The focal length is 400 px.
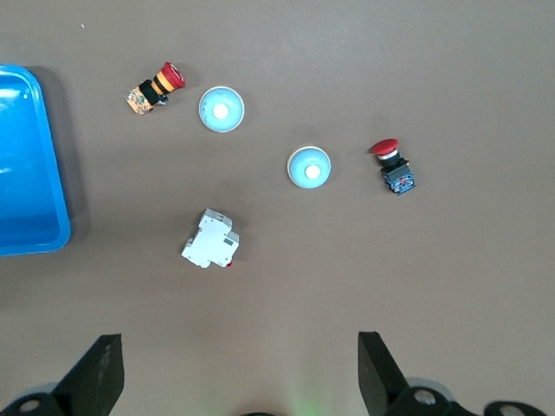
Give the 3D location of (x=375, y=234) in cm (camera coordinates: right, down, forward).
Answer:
(15.5, 4.2, 64.2)

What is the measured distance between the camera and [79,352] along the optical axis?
0.669m

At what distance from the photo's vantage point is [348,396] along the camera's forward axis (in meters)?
0.732

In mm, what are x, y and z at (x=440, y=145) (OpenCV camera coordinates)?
(245, -95, 606)

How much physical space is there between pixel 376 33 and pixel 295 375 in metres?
0.569

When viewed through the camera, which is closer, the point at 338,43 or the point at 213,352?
the point at 338,43

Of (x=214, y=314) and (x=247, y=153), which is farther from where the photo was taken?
(x=214, y=314)

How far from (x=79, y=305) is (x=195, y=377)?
23.1 cm

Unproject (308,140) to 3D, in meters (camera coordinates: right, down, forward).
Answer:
(0.045, -0.100, 0.591)

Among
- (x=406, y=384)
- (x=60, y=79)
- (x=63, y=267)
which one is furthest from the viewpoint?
(x=63, y=267)

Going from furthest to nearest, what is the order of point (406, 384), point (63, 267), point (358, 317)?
point (358, 317) > point (63, 267) > point (406, 384)

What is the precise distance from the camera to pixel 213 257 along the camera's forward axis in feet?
1.965

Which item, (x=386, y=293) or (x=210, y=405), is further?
(x=210, y=405)

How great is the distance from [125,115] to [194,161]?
0.382 ft

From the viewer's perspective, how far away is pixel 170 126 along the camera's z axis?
0.571 metres

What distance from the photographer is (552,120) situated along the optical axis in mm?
606

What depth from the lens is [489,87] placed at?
58.5cm

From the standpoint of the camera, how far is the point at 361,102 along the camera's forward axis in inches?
22.82

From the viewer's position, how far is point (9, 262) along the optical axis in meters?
0.614

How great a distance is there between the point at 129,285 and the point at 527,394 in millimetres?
741

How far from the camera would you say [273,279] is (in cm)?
65.4

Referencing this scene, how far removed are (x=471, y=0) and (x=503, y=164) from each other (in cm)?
24.5

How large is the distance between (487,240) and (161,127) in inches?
21.37
